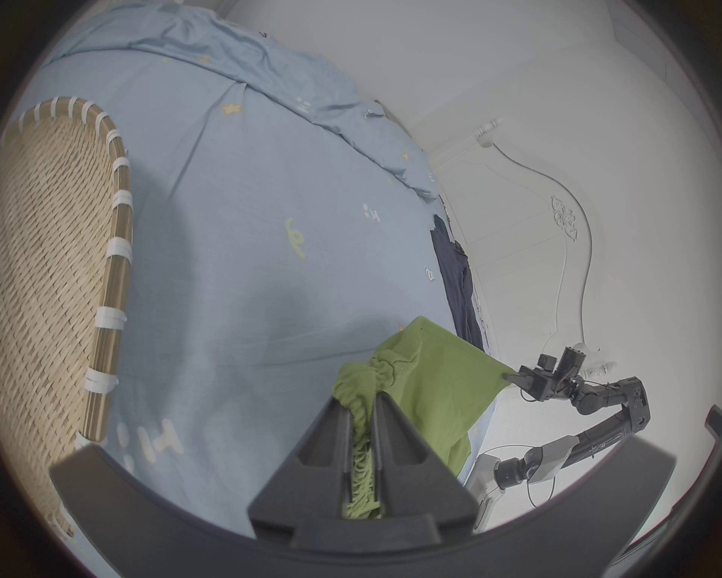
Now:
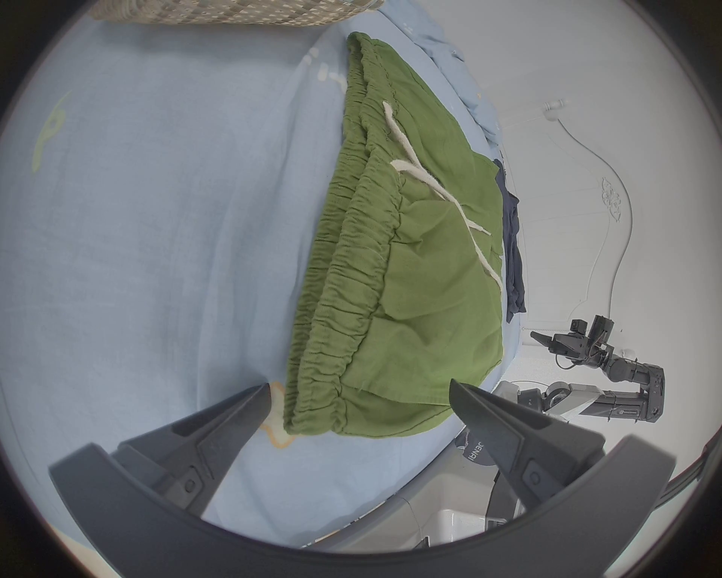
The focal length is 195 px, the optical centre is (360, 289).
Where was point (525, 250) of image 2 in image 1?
[484, 296]
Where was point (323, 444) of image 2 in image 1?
out of view
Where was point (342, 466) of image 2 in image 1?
out of view
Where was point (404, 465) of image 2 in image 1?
out of view
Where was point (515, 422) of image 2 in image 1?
on the gripper
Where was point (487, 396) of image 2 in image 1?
on the gripper
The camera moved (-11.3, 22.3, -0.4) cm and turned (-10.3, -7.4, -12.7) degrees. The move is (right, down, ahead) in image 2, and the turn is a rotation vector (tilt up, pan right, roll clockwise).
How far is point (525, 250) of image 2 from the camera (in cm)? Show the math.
Match in image 1: (484, 296)
Lens distortion: too large to triangulate
Estimated depth ≈ 79.1 cm
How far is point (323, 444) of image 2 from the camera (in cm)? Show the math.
Match in image 1: out of view, so can't triangulate
Estimated depth ≈ 9.8 cm
